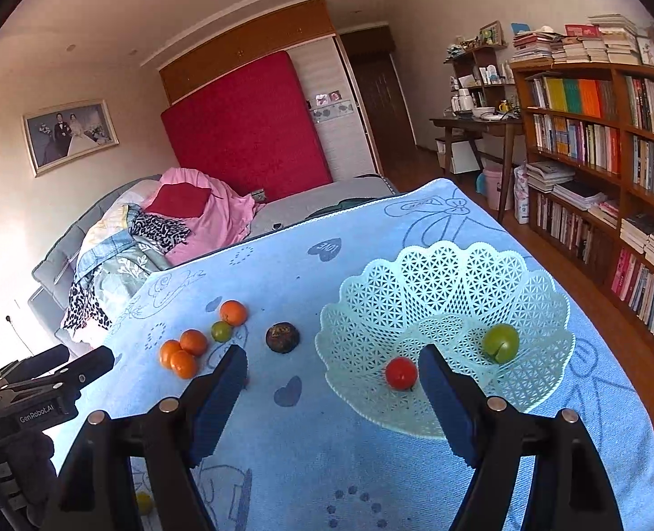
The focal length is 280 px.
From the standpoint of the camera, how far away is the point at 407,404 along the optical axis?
19.5 cm

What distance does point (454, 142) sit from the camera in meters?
2.398

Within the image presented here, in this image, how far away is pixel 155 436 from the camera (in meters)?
0.055

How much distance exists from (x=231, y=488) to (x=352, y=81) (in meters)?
3.707

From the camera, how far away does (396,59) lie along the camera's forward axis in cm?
406.2

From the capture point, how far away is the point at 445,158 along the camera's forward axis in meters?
2.554

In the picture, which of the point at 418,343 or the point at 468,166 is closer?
the point at 418,343

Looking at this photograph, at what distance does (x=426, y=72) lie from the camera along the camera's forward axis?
3.021 meters

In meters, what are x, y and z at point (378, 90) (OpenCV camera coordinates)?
(0.996, -3.460, 4.599)

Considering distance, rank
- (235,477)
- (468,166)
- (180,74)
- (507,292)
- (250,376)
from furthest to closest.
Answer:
(180,74) → (468,166) → (250,376) → (507,292) → (235,477)

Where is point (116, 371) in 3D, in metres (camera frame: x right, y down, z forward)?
(-0.373, 0.181, 0.356)

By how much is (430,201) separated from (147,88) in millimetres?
3863

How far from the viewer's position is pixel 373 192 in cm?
181.9

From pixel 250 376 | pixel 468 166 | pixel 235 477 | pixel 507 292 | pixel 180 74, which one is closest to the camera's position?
pixel 235 477

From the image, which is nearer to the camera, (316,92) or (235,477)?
(235,477)

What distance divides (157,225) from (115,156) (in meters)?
1.558

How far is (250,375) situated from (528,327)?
0.295 metres

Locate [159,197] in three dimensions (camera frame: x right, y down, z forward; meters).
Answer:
(-1.230, -0.514, 1.733)

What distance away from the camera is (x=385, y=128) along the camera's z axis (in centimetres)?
493.1

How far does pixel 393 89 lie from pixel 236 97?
3395 millimetres

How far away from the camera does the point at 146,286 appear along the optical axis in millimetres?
626

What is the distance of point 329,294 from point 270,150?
9.806ft

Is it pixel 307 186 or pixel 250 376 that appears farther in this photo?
pixel 307 186
